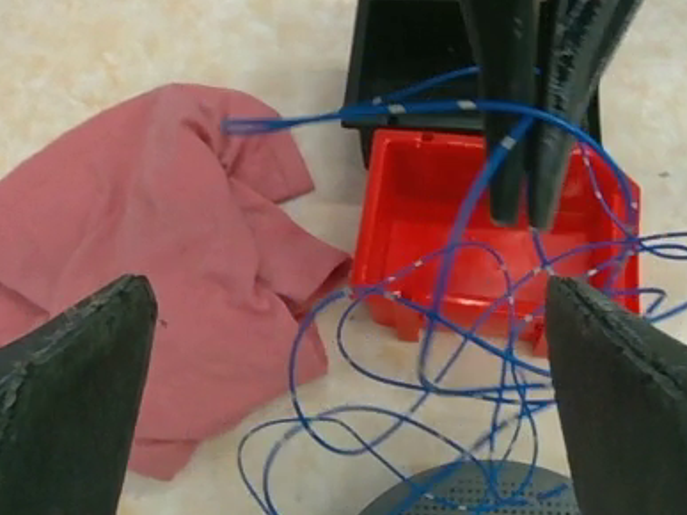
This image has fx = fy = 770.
The photo places the spot at (x=583, y=245) at a depth of 21 in.
From the viewpoint of this photo, the spot at (x=293, y=7) is 26 in away.
The distance from the camera to the spot at (x=343, y=63) is 25 in.
Of the spot at (x=93, y=91) and the spot at (x=252, y=311), the one in front from the camera's view is the spot at (x=252, y=311).
As far as I can tell, the spot at (x=345, y=265) is 21 in from the camera.
Relative to the camera, the spot at (x=318, y=286) sits at a depth of 21 in.
As the crow flies, the spot at (x=343, y=63) to the spot at (x=293, y=7) is 3 in.
